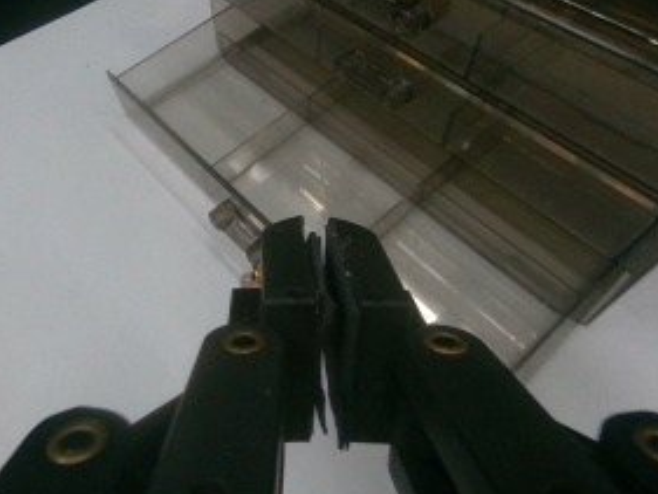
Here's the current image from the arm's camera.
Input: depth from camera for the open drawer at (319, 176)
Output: I'd say 0.246 metres.
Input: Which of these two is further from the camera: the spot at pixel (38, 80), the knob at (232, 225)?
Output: Looks like the spot at pixel (38, 80).
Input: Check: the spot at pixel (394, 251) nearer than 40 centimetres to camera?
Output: Yes.
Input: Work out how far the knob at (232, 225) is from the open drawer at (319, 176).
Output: Straight line: 0.053 metres.
